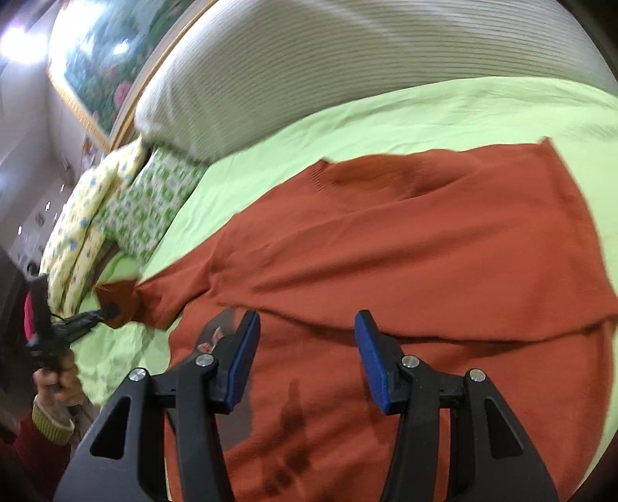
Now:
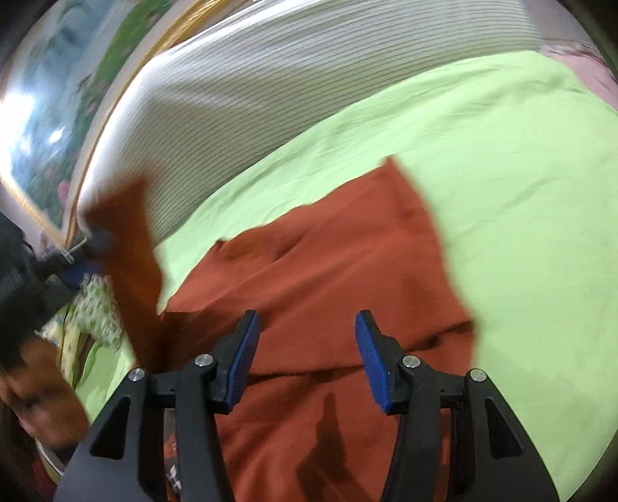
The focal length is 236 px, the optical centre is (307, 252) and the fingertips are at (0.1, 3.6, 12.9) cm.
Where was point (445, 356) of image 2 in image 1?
[593, 348]
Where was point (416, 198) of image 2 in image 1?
[574, 186]
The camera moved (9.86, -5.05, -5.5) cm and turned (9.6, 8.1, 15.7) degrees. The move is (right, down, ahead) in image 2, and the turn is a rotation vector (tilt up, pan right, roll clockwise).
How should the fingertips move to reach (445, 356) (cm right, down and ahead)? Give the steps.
Same point in image 1: (593, 348)
Lens distortion: too large to triangulate
Depth ≈ 11.8 cm
Right of the camera ≈ 8.6 cm
Down from the camera ≈ 6.5 cm
Offset = (right, down, depth) - fingertips = (8.6, 6.5, 11.8) - (0.1, 3.6, 12.9) = (8.5, 2.9, -1.1) cm
Would the fingertips close on that exact spot? no
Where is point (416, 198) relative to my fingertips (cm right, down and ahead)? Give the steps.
Same point in image 1: (574, 186)
Lens distortion: too large to triangulate
Depth ≈ 19.3 cm
Right of the camera ≈ 9.9 cm
Down from the camera ≈ -4.9 cm
Offset = (right, down, depth) - fingertips = (9.9, -4.9, 19.3) - (0.1, 3.6, 12.9) = (9.8, -8.5, 6.4) cm
Would the fingertips close on that exact spot? no
